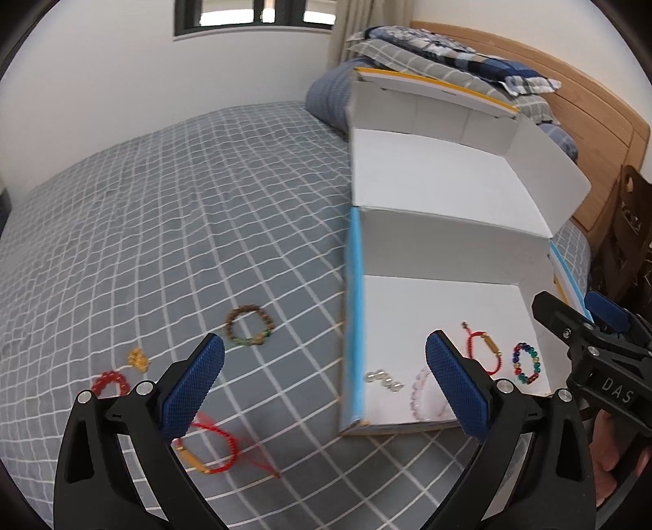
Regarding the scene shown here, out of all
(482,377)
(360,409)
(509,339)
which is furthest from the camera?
(509,339)

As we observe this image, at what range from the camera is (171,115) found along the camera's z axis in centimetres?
72.5

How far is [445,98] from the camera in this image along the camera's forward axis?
0.33 meters

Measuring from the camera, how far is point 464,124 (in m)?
0.36

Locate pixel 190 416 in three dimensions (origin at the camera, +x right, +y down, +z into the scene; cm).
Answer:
(-4.8, 5.3, 6.8)

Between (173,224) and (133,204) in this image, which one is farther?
(133,204)

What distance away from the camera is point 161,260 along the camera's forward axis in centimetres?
36.3

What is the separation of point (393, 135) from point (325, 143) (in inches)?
16.50

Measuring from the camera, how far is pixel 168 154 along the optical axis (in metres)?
0.64

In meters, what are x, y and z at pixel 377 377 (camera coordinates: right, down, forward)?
(0.061, 0.125, 0.262)

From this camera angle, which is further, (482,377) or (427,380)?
(427,380)

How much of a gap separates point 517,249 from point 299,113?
919mm

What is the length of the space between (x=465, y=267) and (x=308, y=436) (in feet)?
1.02

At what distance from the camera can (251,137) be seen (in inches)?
29.05

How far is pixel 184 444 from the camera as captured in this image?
17.9 centimetres

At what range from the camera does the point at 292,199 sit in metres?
0.51

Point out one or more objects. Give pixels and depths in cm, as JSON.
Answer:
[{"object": "bed", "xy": [163, 228], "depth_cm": 42.2}]
